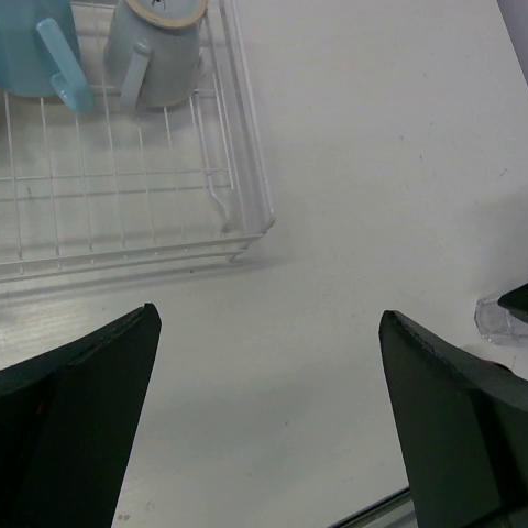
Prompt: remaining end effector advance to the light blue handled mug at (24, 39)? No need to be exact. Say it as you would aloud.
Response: nine inches

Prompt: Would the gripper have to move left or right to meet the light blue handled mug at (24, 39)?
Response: left

